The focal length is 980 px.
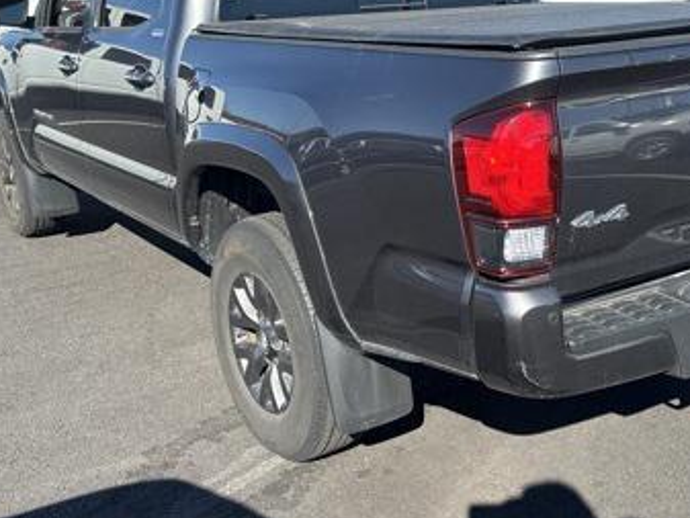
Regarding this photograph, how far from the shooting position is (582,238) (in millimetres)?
2470

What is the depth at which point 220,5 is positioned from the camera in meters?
3.90

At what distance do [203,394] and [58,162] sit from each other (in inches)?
77.1

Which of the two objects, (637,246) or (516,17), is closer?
(637,246)

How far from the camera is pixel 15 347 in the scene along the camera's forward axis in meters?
4.89

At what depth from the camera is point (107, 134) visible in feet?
15.2

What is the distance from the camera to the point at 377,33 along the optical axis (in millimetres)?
2792

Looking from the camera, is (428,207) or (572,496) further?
(572,496)

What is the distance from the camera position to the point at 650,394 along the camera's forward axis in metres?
3.84

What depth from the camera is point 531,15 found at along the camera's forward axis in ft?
11.6

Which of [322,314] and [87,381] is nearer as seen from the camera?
[322,314]

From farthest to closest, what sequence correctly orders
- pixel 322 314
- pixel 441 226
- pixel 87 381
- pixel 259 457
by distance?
pixel 87 381 → pixel 259 457 → pixel 322 314 → pixel 441 226

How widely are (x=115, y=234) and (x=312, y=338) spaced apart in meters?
3.82

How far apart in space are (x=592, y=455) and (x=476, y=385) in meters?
0.78

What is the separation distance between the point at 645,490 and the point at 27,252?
444cm

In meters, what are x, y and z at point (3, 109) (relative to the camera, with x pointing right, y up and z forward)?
(-2.14, 0.95, 6.41)

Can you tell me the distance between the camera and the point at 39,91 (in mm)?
5518

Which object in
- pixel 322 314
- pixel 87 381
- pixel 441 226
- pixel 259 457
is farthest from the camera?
pixel 87 381

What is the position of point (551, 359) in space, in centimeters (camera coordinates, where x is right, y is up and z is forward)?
(52, -25, 243)

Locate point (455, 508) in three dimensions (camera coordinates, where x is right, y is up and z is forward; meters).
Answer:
(0.36, -0.80, 3.19)

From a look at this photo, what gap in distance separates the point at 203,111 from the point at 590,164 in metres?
1.65

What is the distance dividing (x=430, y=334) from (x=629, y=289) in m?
0.57

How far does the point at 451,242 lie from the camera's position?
2.49 m
